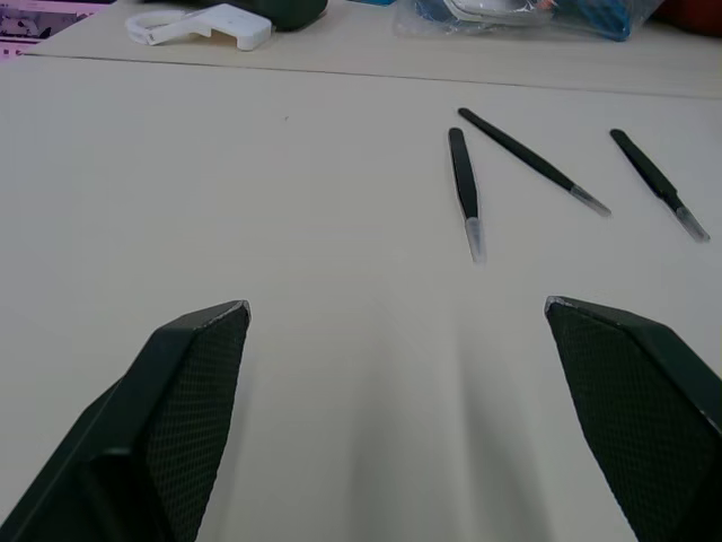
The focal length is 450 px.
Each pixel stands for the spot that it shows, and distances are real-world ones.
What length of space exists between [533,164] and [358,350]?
15.5cm

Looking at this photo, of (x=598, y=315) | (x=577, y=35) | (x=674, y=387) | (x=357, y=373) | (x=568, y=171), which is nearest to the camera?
(x=674, y=387)

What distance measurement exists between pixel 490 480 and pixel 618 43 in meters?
0.419

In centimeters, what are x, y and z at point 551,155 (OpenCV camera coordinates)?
(10.9, -6.5, 25.3)

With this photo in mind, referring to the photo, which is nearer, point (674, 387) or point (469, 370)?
point (674, 387)

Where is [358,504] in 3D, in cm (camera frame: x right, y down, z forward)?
(-0.1, 6.2, 11.8)

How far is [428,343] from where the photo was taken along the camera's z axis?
0.157 m

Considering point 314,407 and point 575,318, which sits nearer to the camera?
point 575,318

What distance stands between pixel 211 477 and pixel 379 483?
0.059 meters

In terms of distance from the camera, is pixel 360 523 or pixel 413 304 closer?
pixel 360 523

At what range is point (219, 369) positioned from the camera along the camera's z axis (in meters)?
0.083

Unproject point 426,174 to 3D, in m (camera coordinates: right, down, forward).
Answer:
(0.035, -0.050, 0.237)

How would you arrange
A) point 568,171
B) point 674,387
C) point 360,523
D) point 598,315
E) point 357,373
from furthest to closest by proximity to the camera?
point 568,171 → point 357,373 → point 360,523 → point 598,315 → point 674,387

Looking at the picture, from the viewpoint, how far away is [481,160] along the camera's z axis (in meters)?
0.247

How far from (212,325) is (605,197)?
0.213 m

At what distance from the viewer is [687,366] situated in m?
0.065

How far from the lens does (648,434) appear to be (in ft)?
0.221

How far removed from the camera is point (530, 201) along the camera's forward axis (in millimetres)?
220

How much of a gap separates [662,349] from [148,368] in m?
0.078

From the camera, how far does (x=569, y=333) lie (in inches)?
3.65

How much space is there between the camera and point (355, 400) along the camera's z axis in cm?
14.1

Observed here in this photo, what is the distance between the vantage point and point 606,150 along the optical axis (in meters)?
0.256

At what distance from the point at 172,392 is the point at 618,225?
0.210 m
